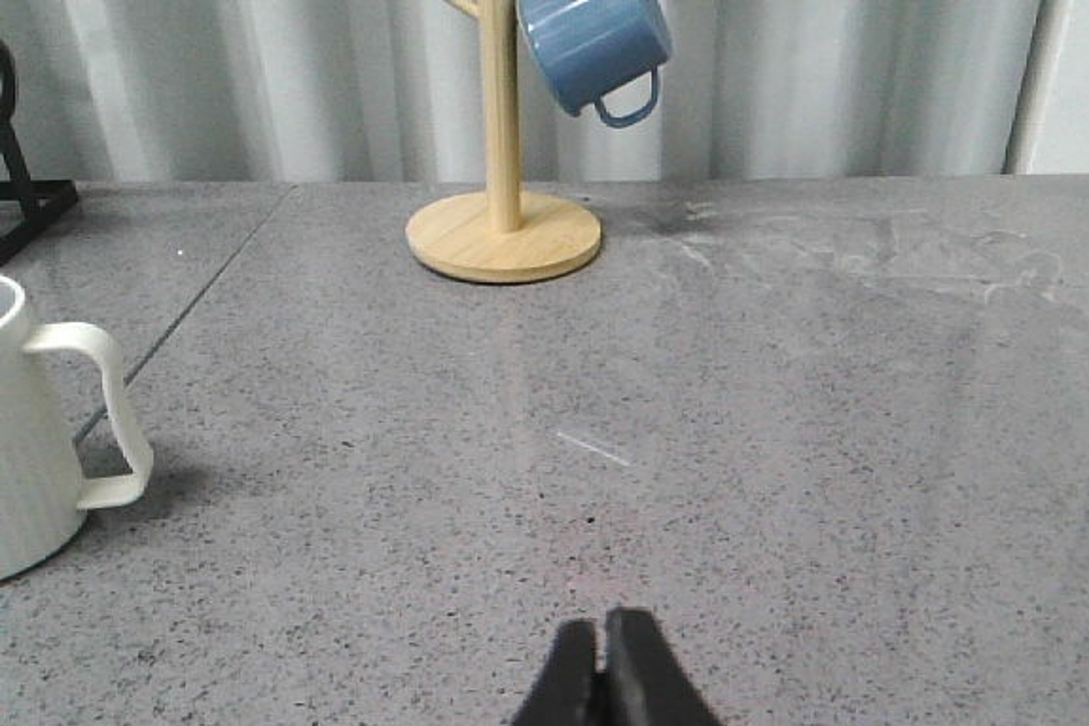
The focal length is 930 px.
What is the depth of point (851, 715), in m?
0.30
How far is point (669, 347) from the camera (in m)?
0.50
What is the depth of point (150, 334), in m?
0.52
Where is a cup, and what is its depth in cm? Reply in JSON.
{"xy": [48, 493], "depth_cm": 35.2}
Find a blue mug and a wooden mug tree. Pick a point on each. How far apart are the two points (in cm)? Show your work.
Blue mug: pixel (591, 46), depth: about 51.8 cm
Wooden mug tree: pixel (502, 235), depth: about 59.8 cm
Gap in the image plane: about 10.5 cm
Depth gap = 59.8 - 51.8 = 8.0 cm
Distance = sqrt(gap in the image plane^2 + depth gap^2) = sqrt(10.5^2 + 8.0^2) = 13.2 cm
